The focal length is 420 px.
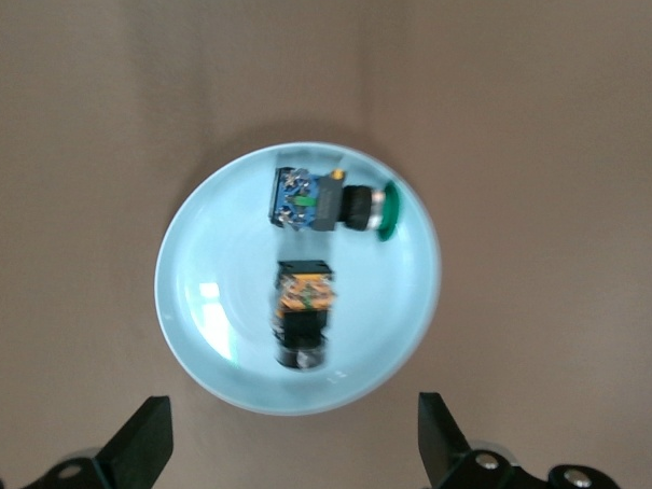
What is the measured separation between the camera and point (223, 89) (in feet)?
0.817

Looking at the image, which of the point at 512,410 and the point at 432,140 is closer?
the point at 432,140

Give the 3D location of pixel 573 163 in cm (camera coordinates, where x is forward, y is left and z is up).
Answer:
(31.6, -18.8, 6.2)

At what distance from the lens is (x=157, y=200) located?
0.256 meters

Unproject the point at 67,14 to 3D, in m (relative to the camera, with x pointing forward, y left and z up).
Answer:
(0.222, 0.139, 0.124)

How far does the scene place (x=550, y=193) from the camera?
318mm

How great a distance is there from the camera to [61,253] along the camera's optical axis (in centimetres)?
25.0

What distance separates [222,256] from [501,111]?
217 millimetres

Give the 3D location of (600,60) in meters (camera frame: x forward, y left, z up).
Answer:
(0.301, -0.199, 0.133)

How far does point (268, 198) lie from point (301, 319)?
80mm

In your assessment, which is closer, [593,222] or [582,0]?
[582,0]

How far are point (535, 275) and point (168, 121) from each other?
29.1 centimetres

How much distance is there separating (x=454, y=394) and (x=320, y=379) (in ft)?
0.388

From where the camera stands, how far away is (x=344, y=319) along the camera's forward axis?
301 millimetres

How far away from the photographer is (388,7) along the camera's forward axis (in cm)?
25.9

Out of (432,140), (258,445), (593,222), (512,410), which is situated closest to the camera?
(432,140)

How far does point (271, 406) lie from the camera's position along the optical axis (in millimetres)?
291

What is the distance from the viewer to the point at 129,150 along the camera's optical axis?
245 millimetres

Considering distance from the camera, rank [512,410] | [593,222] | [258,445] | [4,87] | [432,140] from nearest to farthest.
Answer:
[4,87] < [432,140] < [258,445] < [593,222] < [512,410]

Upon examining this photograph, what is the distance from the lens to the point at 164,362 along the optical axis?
0.281 metres

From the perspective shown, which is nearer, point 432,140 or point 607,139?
point 432,140

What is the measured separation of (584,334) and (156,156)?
0.367 m

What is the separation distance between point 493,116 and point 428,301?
137mm
